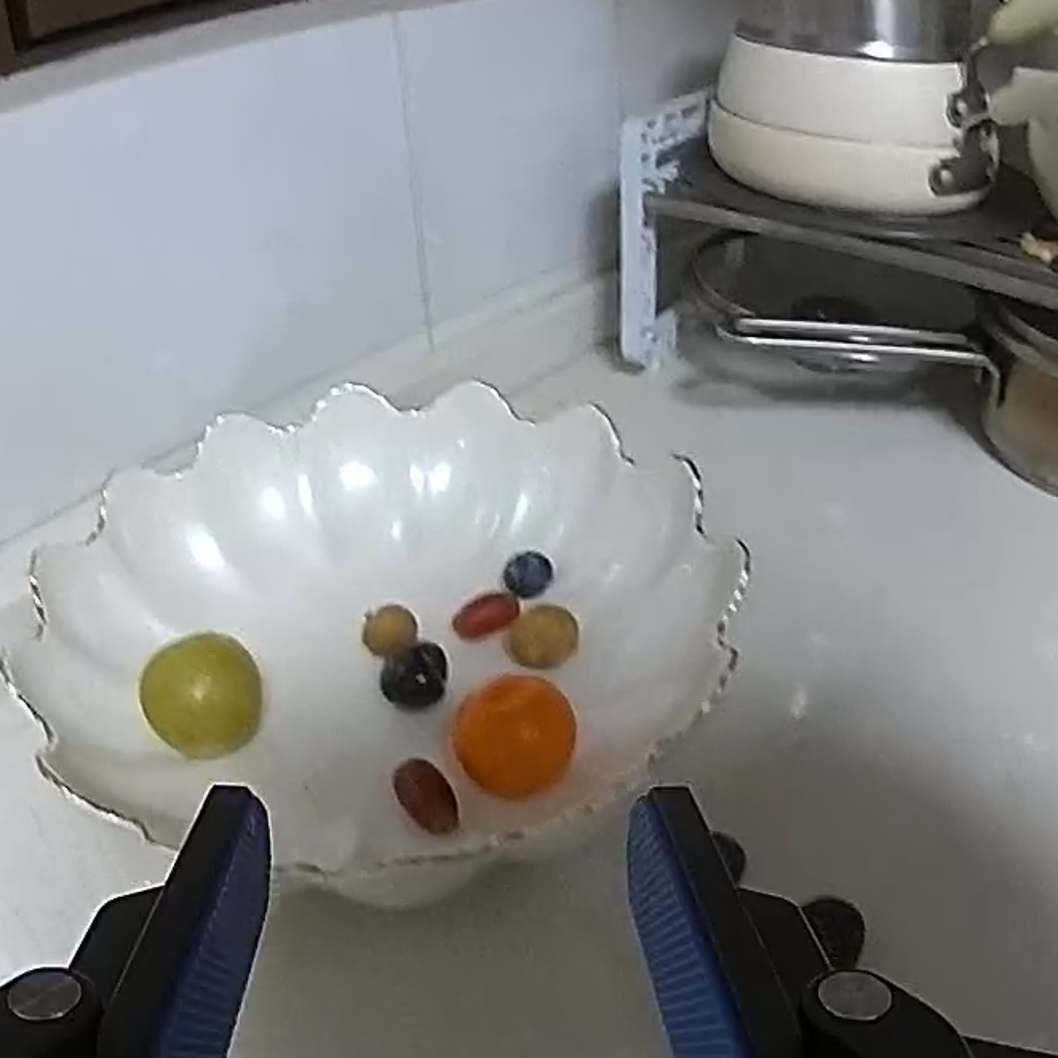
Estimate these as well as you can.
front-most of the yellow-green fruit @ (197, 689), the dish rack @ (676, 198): The yellow-green fruit
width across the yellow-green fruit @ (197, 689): 0.047 metres
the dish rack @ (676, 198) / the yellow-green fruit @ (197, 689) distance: 0.378 metres
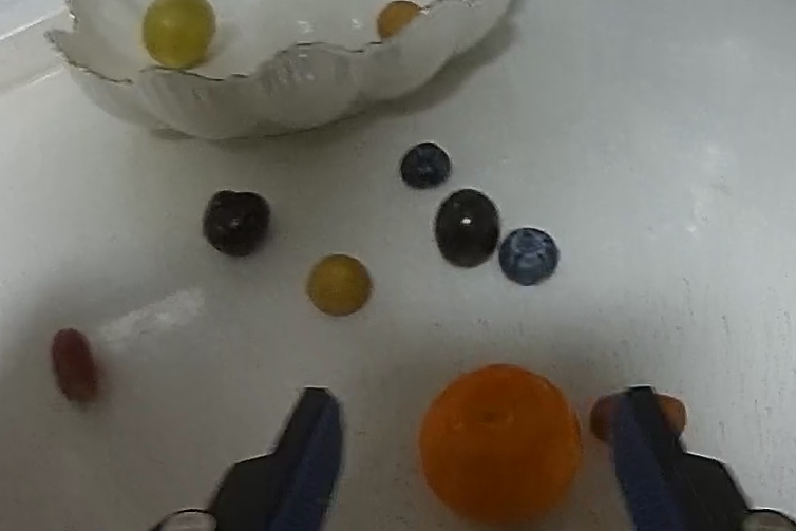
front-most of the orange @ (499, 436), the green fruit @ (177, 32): The orange
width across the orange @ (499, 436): 0.044 metres
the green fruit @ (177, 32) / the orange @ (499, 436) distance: 0.315 metres
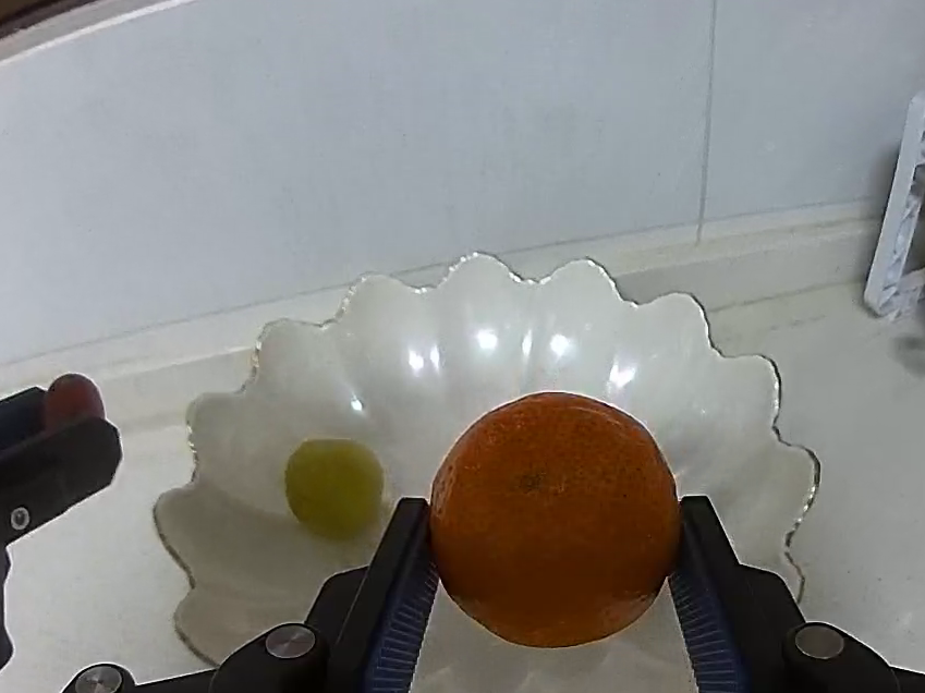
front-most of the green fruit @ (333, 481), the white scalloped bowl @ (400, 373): The green fruit
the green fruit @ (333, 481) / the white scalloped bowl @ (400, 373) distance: 0.093 metres
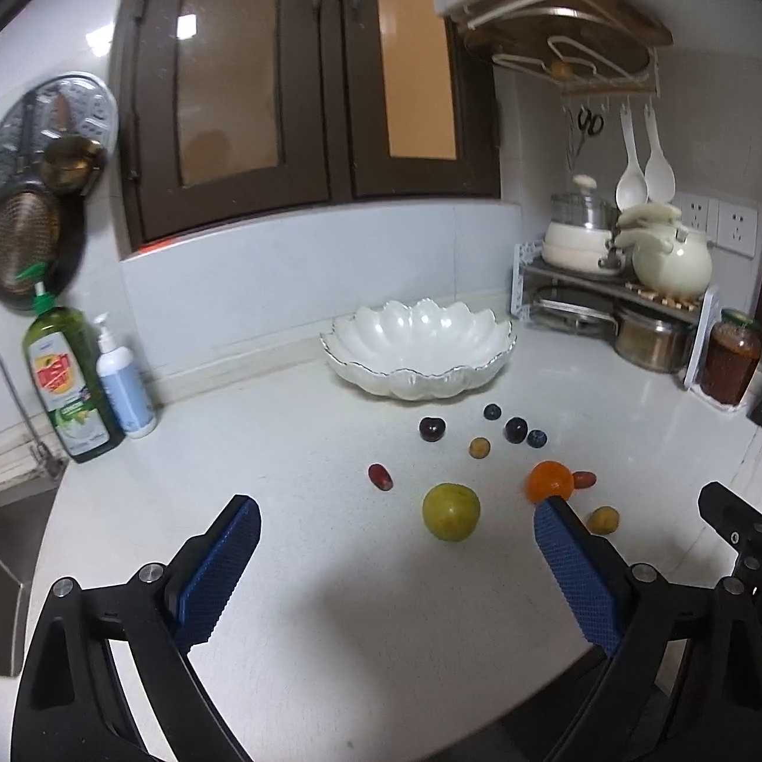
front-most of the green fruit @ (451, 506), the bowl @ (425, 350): The green fruit
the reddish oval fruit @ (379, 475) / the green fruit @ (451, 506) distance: 0.097 metres
